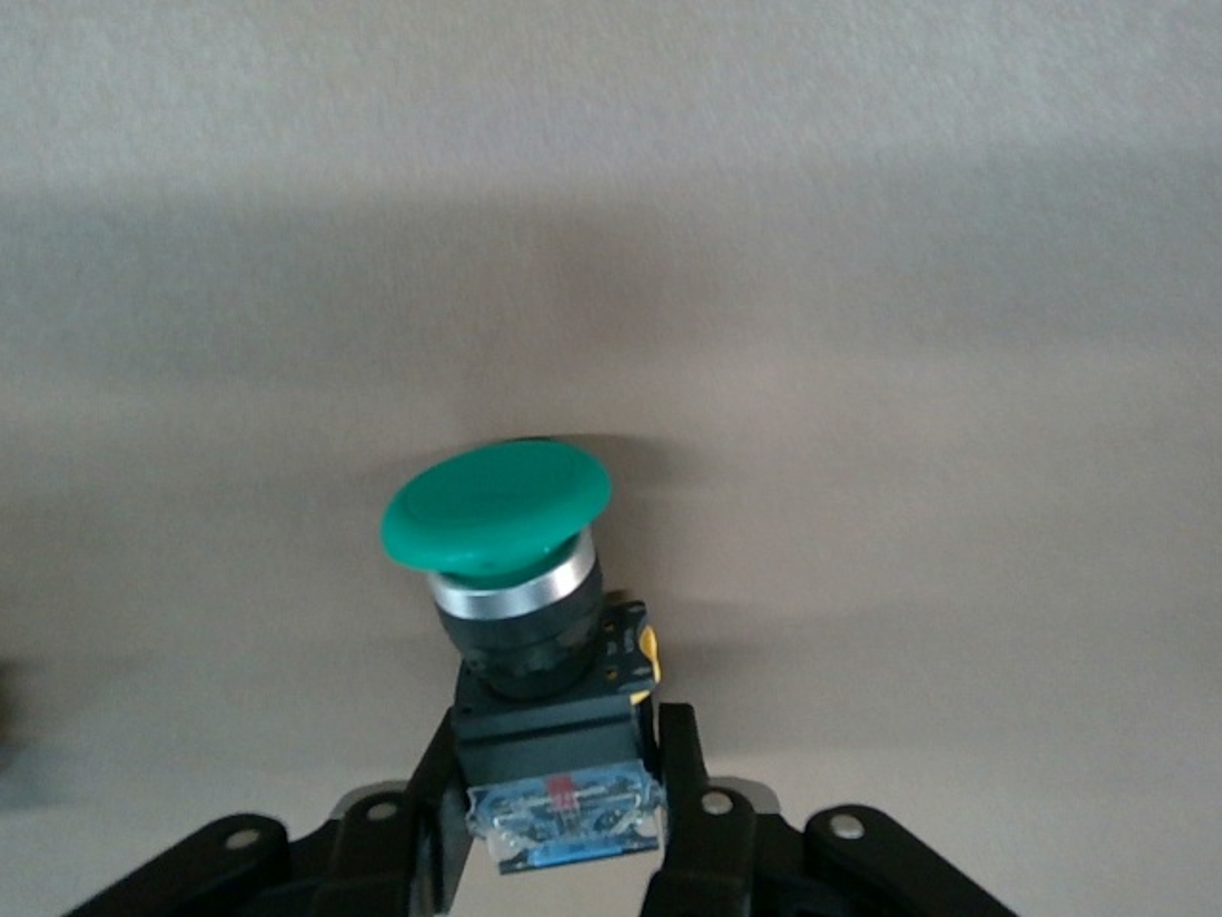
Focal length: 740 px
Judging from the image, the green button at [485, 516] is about 3.8 centimeters long.
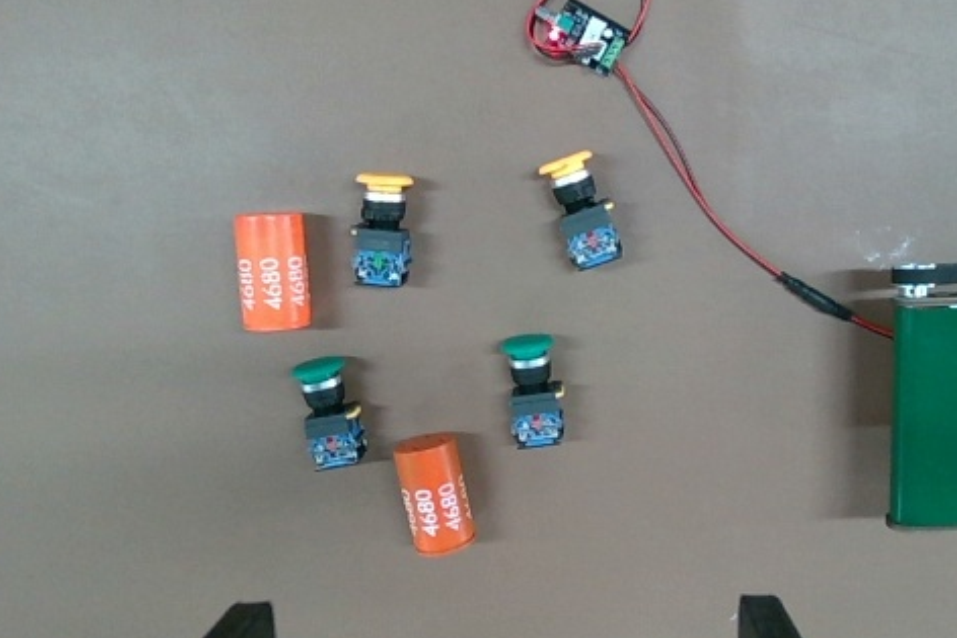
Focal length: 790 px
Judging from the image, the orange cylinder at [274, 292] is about 7.9 centimeters long.
